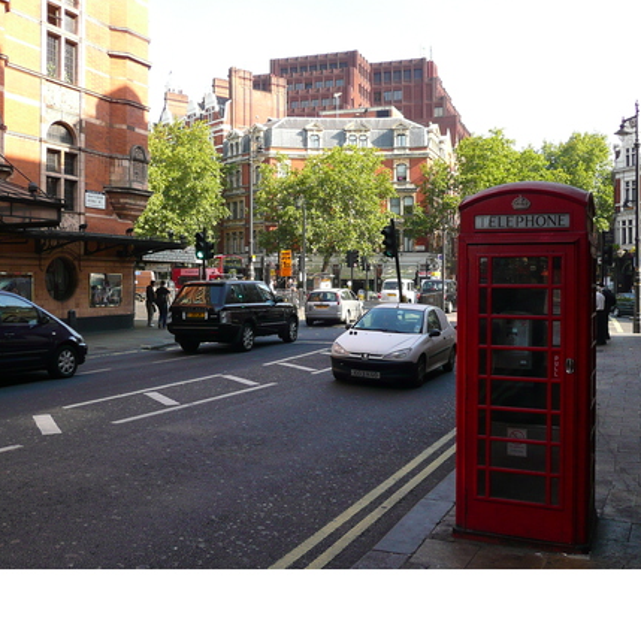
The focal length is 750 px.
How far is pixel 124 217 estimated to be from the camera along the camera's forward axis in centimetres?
2859

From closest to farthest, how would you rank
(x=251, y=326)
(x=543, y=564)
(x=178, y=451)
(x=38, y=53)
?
(x=543, y=564) → (x=178, y=451) → (x=251, y=326) → (x=38, y=53)

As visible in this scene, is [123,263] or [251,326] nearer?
[251,326]

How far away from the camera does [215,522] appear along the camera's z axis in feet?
19.5

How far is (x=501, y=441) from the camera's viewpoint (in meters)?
5.36

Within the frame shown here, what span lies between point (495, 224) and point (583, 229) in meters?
0.59

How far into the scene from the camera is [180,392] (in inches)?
489

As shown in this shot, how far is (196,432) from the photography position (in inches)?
366

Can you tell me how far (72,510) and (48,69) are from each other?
22687 mm

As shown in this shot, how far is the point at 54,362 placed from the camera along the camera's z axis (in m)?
14.0

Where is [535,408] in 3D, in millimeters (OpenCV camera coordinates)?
(1478, 603, 5195)

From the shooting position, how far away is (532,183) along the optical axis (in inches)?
208

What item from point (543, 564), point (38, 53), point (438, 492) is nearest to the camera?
point (543, 564)

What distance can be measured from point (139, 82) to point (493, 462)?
26.7m

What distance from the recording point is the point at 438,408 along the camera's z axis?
11051 mm

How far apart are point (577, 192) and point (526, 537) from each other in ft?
7.95

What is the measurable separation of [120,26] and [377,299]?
24927mm

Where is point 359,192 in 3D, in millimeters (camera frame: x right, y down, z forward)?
(3215, -10625, 61633)

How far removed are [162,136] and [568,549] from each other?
55.2 m

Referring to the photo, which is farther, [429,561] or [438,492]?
[438,492]

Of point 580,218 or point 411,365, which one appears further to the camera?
point 411,365

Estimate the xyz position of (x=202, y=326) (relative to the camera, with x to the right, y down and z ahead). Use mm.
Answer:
(-2879, 138, 18477)

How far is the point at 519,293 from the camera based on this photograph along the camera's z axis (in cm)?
518
